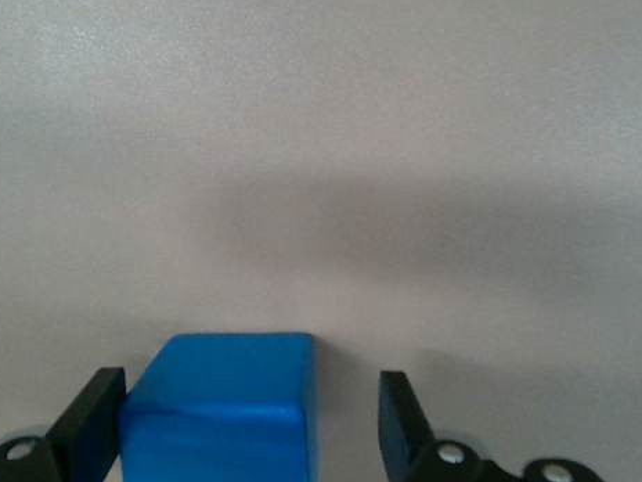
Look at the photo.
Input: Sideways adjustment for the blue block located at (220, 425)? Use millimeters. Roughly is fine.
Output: Estimate: 8 millimeters to the left.
